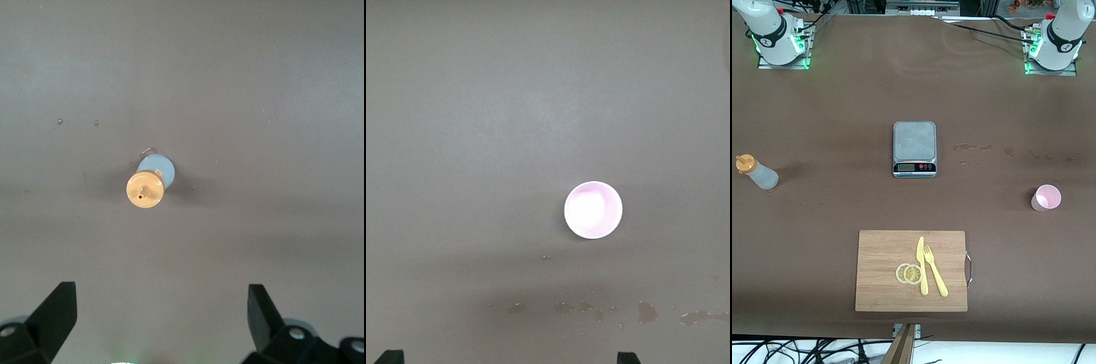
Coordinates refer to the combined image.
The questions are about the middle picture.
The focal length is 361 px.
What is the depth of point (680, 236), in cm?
55.9
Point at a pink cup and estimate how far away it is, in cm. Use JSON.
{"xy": [593, 209], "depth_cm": 55.0}
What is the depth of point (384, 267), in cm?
57.0
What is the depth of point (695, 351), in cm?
58.2
